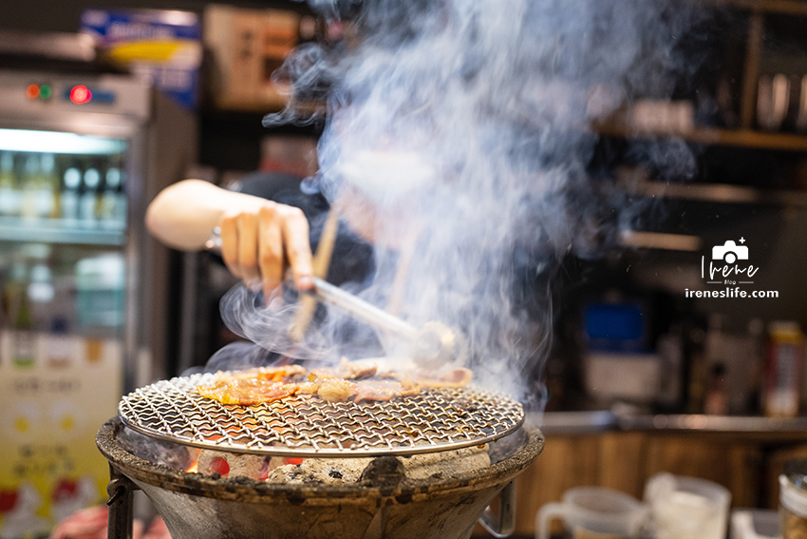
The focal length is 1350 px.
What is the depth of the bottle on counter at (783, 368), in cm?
252.4
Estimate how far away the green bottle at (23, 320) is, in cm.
237.4
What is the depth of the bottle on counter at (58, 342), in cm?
239.1
